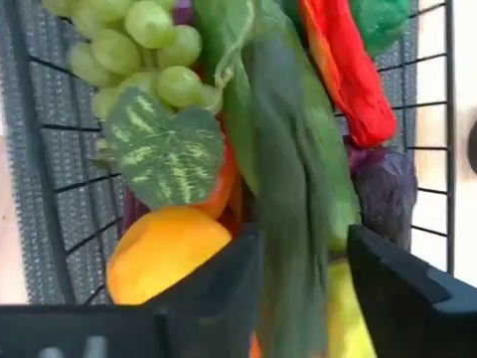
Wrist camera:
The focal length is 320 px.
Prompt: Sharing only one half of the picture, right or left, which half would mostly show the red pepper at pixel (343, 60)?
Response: Right.

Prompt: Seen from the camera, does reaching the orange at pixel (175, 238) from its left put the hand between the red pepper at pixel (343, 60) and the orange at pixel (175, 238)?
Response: No.

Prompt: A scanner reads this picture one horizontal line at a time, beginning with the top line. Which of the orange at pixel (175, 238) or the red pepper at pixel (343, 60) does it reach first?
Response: The red pepper.

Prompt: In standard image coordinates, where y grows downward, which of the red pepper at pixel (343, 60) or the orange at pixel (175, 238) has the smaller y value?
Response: The red pepper.

